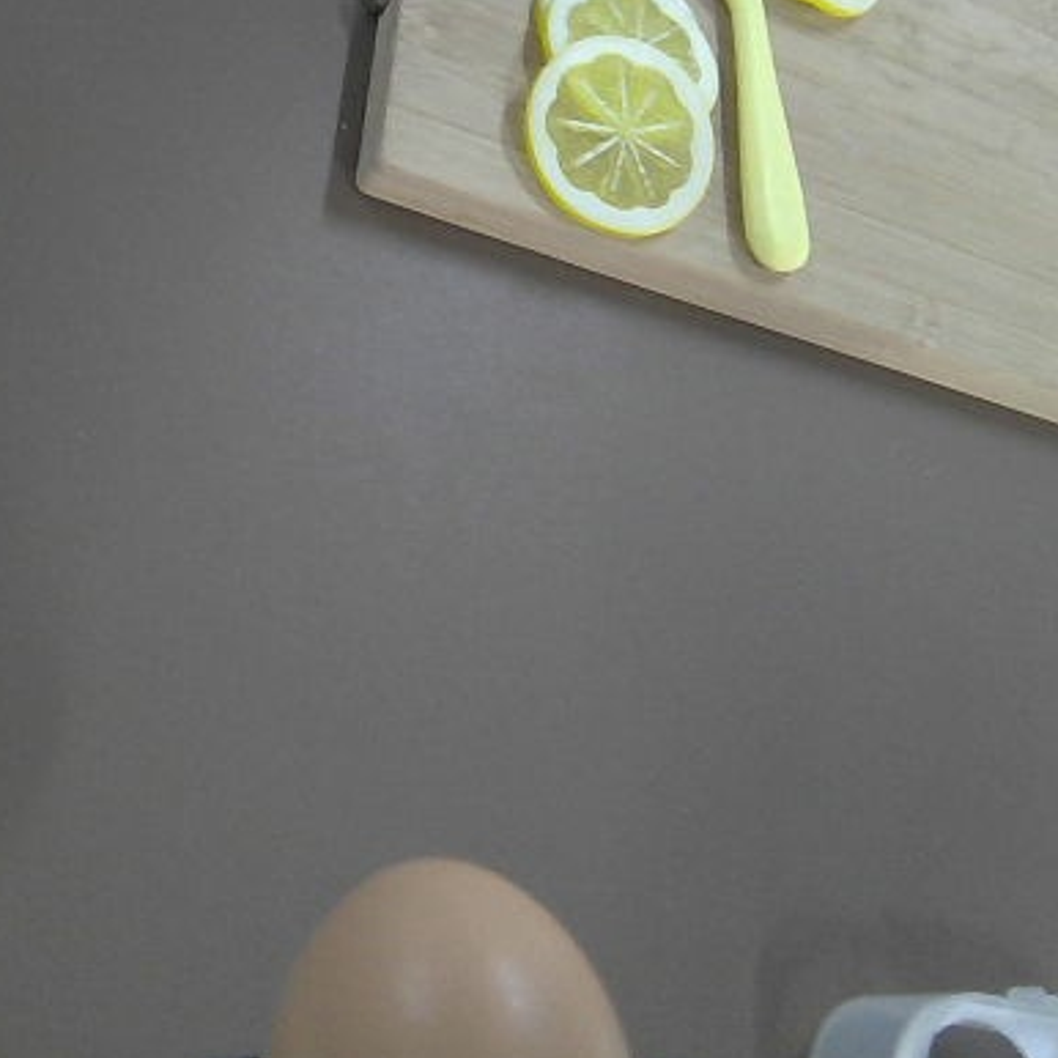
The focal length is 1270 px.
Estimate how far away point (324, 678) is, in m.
0.303
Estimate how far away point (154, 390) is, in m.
0.311
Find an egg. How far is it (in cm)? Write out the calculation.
Pixel: (434, 985)
Opposite edges: (291, 975), (596, 975)
Size in pixels = 596 - 291 = 305 px
Real size ≈ 4.0 cm
Depth = focal length · real size / size in pixels = 1270 · 4.0 / 305 = 16.7 cm
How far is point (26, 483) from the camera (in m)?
0.291
